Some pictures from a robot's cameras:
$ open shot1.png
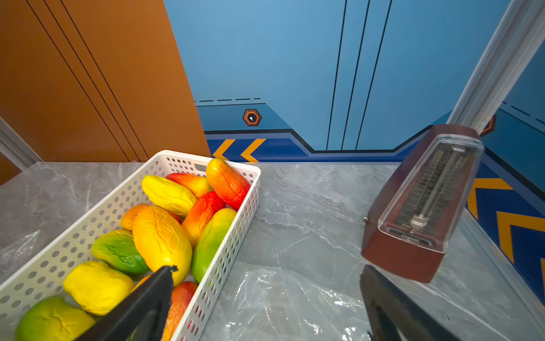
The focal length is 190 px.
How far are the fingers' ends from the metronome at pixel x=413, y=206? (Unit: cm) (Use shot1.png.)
approx. 23.4 centimeters
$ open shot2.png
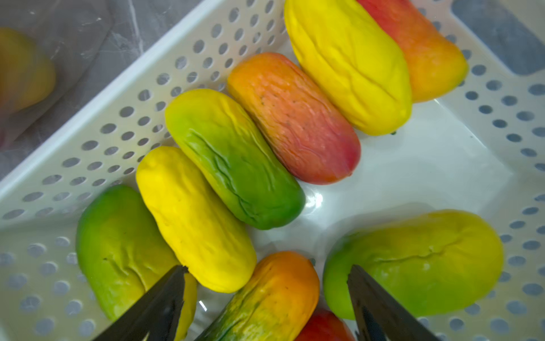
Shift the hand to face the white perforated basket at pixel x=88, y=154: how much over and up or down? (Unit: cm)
11.6 centimeters left / 4.0 centimeters up
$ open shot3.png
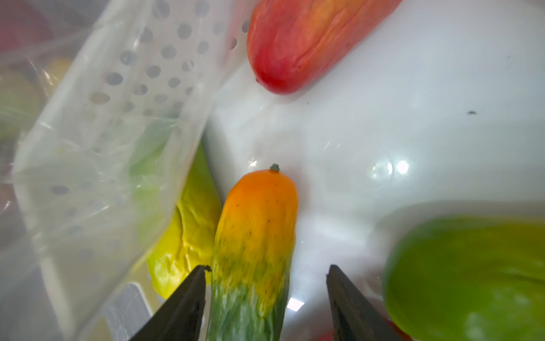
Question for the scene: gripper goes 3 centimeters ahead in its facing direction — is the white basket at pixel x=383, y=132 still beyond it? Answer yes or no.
yes
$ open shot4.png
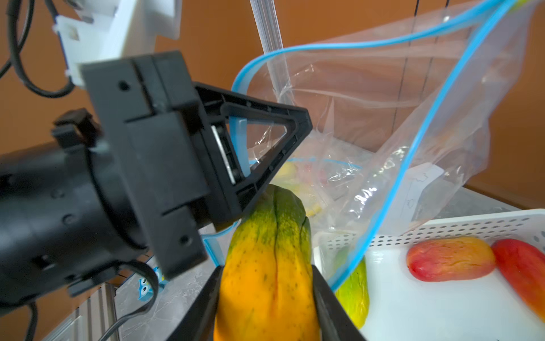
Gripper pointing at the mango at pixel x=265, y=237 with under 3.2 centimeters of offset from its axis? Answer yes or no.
yes
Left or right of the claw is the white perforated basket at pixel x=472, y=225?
right
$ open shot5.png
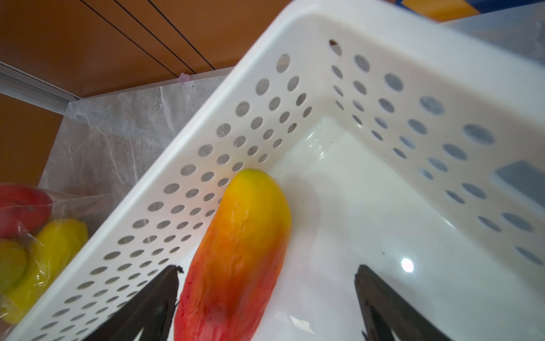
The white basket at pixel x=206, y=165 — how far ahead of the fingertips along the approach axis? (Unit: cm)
approx. 3.6 centimeters
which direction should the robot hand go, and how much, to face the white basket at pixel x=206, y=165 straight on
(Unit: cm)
3.6 centimeters left / 3.9 centimeters up
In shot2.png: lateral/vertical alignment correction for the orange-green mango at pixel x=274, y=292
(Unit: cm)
0.4 centimeters right / 3.8 centimeters down
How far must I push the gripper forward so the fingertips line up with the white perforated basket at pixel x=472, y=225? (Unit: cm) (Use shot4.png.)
approx. 17.2 centimeters
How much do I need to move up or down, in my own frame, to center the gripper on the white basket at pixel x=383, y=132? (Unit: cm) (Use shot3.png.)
5.3 centimeters up
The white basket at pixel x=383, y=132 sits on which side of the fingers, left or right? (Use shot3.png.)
right
